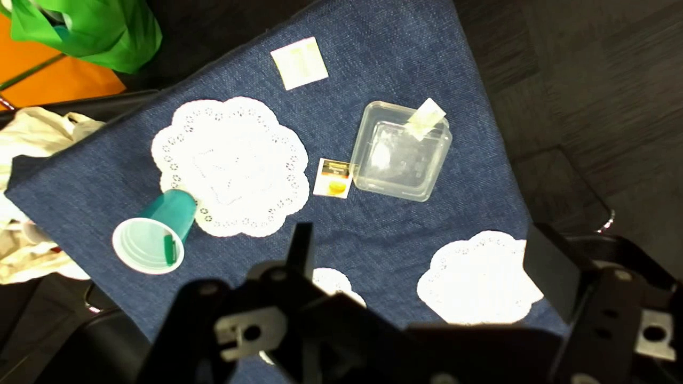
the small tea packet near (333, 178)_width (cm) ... 5.9
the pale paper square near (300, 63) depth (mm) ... 566
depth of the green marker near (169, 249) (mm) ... 599
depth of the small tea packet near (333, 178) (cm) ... 65.1
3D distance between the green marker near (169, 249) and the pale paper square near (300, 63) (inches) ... 13.5
